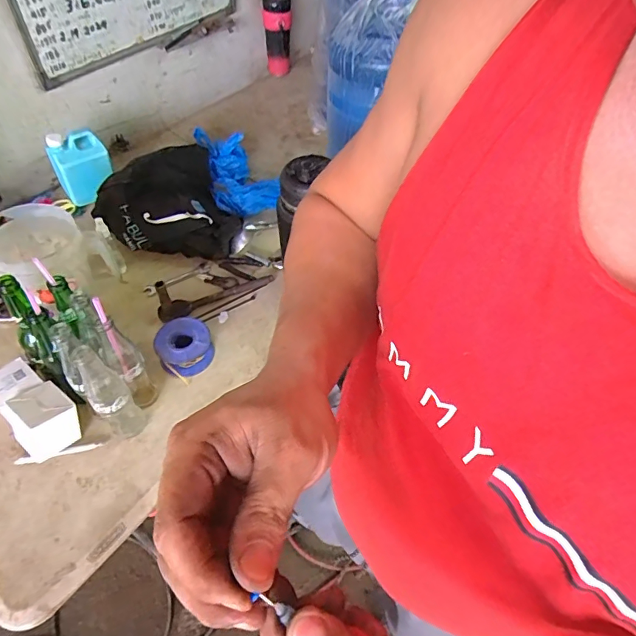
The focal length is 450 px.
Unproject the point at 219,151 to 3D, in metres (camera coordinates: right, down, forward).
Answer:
(-0.252, -0.428, 1.148)

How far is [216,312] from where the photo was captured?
0.924 metres

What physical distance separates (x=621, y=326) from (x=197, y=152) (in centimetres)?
108.6

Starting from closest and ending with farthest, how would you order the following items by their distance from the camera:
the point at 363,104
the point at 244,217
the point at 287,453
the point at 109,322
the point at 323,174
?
the point at 287,453, the point at 323,174, the point at 109,322, the point at 363,104, the point at 244,217

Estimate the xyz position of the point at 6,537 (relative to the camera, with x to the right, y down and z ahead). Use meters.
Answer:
(-0.454, 0.320, 0.652)

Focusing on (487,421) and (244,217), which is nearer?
(487,421)

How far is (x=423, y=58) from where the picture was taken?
0.860 feet

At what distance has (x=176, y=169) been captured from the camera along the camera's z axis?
1.045 metres

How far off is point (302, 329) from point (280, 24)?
4.752 ft

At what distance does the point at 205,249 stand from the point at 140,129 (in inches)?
20.49

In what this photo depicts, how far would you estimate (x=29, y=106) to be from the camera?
990 millimetres

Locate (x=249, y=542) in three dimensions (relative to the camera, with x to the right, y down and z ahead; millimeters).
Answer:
(-30, 97, 193)

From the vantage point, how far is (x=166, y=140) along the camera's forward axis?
51.27 inches

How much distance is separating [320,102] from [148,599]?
58.39 inches

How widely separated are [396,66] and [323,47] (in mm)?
997

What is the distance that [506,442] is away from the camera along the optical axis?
0.243 metres

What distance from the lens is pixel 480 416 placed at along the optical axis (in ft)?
0.842

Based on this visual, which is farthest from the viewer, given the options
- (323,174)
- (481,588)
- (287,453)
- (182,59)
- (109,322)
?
(182,59)

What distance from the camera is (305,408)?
0.777 feet

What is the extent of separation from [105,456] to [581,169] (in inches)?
30.34

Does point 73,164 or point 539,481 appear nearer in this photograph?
point 539,481

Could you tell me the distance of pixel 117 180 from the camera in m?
0.961

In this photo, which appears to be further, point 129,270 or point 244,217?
point 244,217
